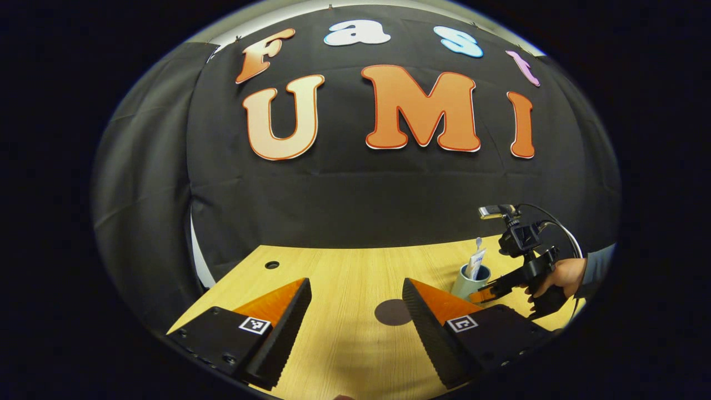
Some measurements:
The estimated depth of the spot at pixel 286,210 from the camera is 25 inches.
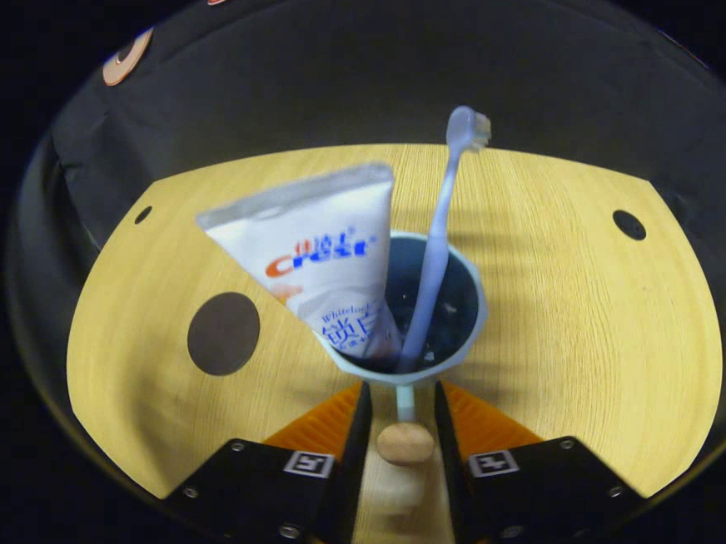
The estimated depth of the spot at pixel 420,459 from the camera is 3 inches.
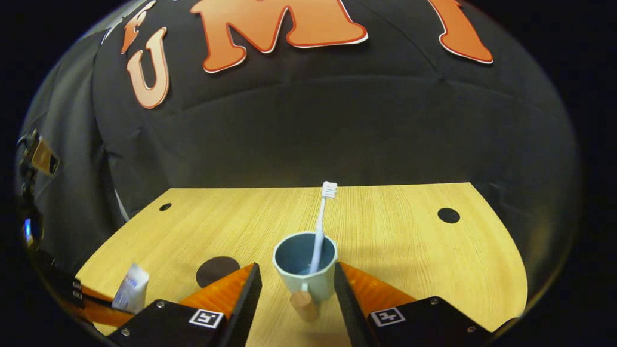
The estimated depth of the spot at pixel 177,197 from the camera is 23 inches.
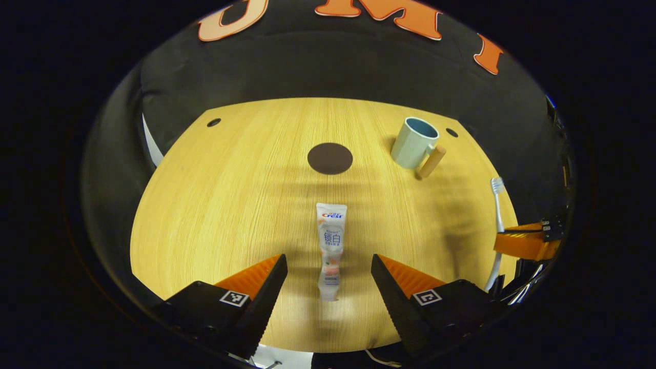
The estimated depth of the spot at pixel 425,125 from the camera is 10 inches.
